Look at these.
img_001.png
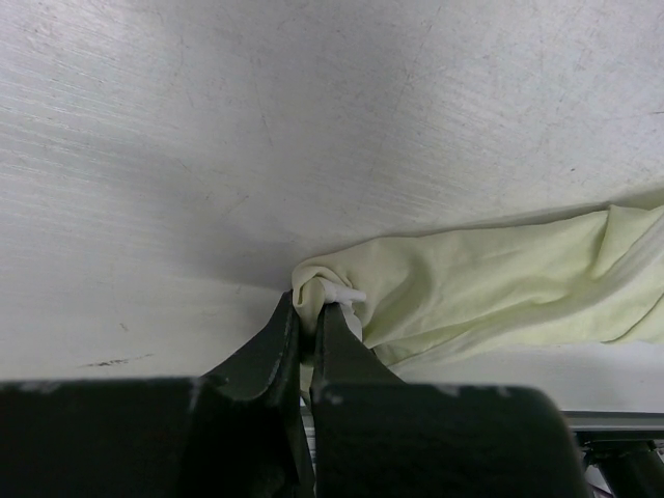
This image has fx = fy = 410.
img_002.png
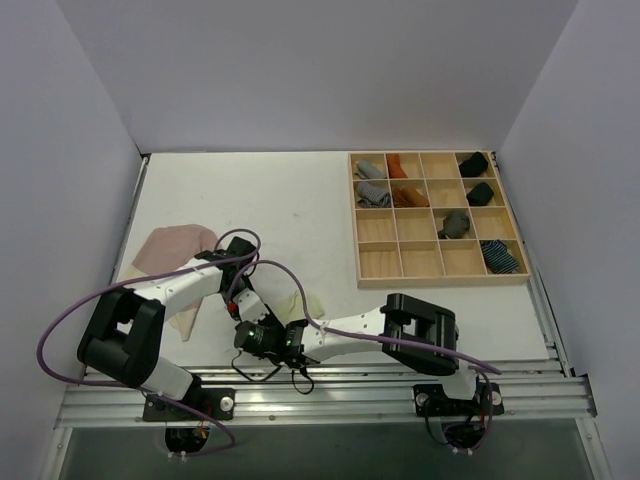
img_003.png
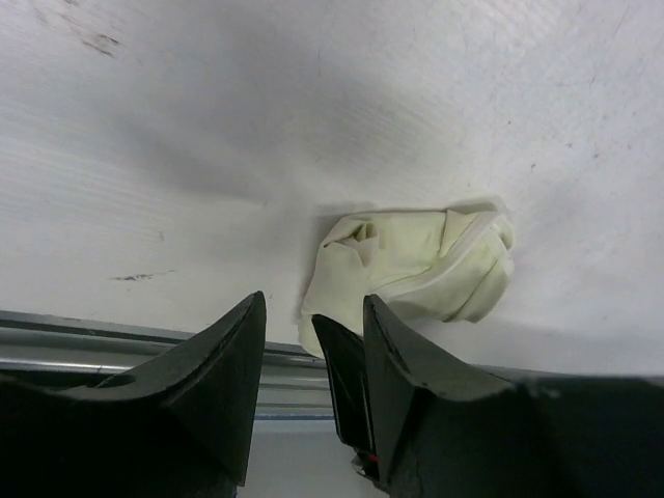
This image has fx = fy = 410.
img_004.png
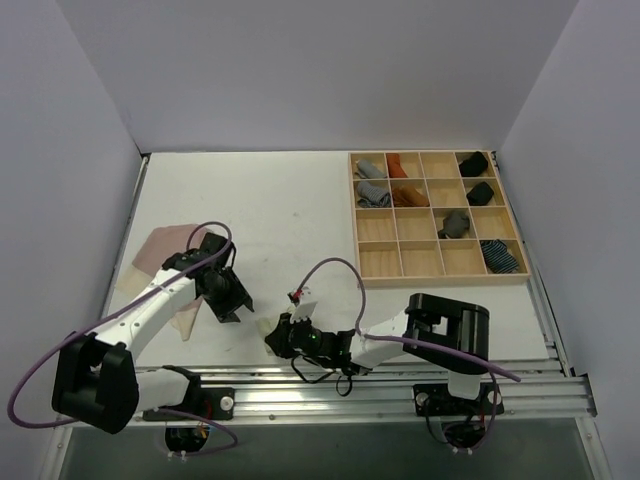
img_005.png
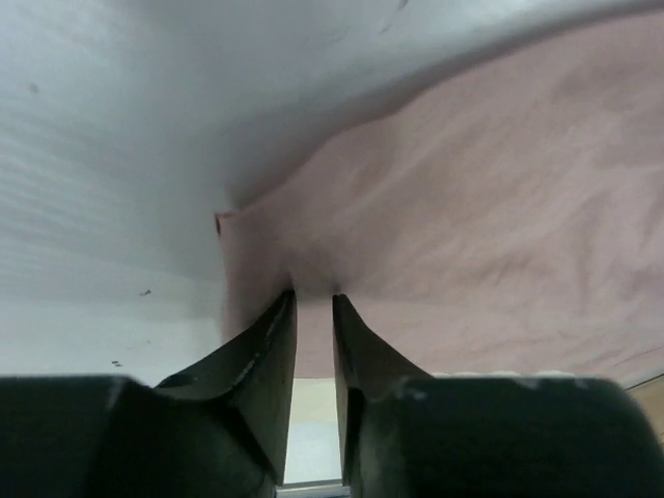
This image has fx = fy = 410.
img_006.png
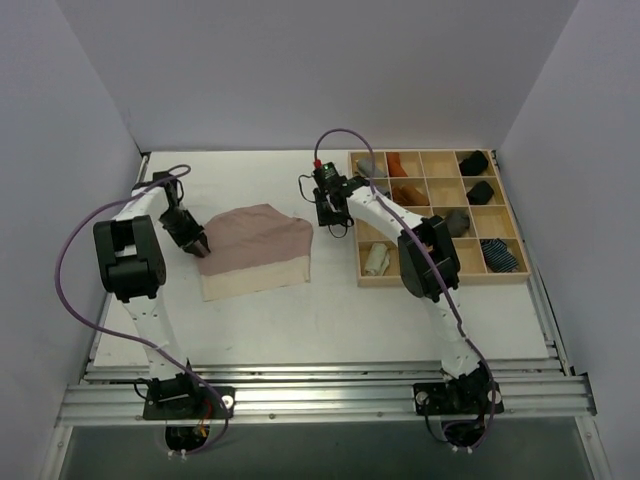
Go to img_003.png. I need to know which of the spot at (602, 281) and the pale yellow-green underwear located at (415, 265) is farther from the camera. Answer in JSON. {"answer": "spot at (602, 281)"}
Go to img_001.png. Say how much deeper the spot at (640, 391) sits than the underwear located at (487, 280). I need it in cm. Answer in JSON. {"answer_cm": 17.0}
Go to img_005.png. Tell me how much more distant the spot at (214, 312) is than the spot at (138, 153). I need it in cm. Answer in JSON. {"answer_cm": 5.5}
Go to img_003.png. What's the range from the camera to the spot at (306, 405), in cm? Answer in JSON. {"answer_cm": 35.0}
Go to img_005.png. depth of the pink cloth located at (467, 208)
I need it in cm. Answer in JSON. {"answer_cm": 13.3}
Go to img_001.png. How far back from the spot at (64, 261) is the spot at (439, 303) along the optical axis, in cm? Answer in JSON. {"answer_cm": 3.4}
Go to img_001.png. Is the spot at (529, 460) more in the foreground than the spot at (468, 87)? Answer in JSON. {"answer": true}
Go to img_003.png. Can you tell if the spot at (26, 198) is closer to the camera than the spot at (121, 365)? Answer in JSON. {"answer": true}
